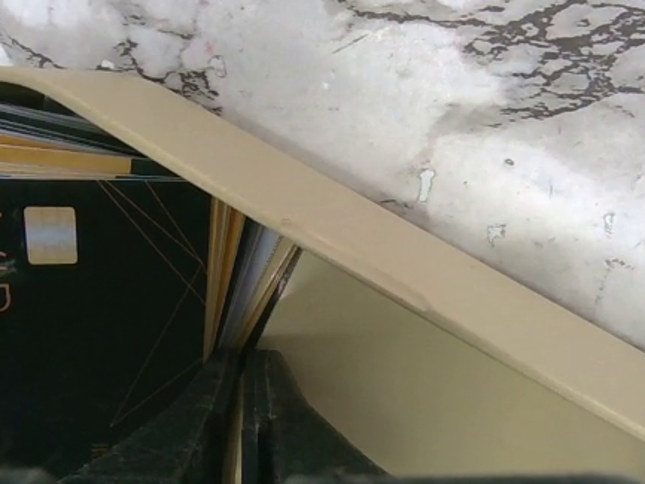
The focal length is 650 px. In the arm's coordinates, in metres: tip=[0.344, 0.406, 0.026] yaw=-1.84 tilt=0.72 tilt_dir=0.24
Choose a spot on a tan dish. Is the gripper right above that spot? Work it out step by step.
Tan dish: at (469, 383)
Going straight down, the gripper lands at: (263, 347)
Error right in the image ≈ 0.049 m
Error up in the image ≈ 0.000 m
Image right, in the arm's axes = (cos(yaw), sin(yaw)) = (cos(-1.84), sin(-1.84)) = (-0.266, -0.964)
Image up, in the arm's axes = (-sin(yaw), cos(yaw)) = (0.964, -0.266)
Move = error right × image right + error up × image up = 0.049 × (-0.266, -0.964) + 0.000 × (0.964, -0.266) = (-0.013, -0.047) m
Target = tip + move = (0.344, 0.406) + (-0.013, -0.047) = (0.331, 0.359) m
Length of the move = √((-0.013)² + (-0.047)²) = 0.049 m
Lined up (within 0.02 m)? 0.049 ≥ 0.02, so no
